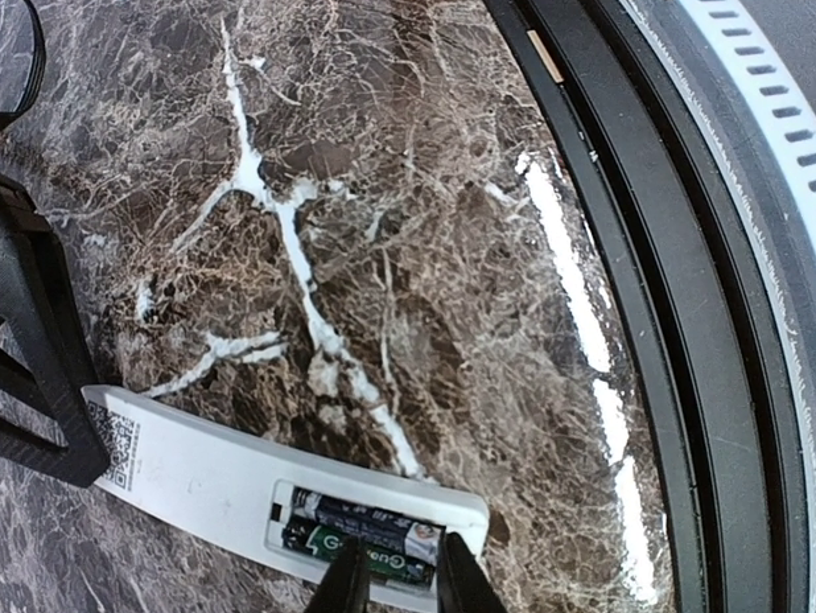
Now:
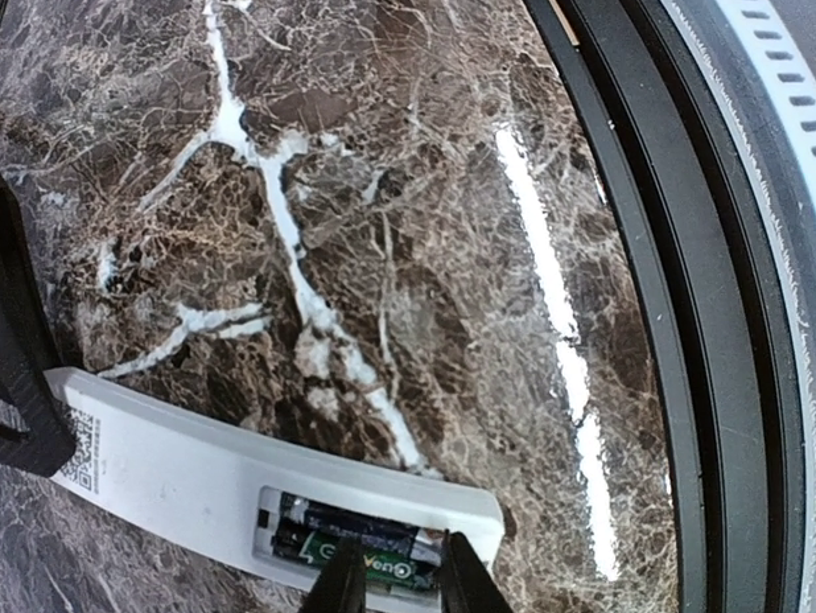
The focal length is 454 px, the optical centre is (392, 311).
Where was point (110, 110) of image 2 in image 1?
[144, 161]
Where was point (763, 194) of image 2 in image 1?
[745, 209]
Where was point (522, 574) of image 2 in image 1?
[516, 578]
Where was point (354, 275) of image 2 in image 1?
[359, 305]
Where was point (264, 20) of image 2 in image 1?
[277, 77]
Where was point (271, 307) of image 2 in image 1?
[287, 334]
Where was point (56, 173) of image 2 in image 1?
[97, 217]
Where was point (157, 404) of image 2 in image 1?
[188, 416]
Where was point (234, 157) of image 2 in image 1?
[253, 204]
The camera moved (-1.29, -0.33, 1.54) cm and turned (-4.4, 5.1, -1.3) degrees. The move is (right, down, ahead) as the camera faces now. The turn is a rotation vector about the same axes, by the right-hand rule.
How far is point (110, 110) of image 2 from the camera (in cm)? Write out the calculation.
Same point in image 1: (144, 161)
Lens distortion: too large to triangulate
Estimated depth ≈ 14.6 cm
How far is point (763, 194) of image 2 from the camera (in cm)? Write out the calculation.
Same point in image 1: (745, 209)
Lens distortion: too large to triangulate
Estimated depth ≈ 11.7 cm
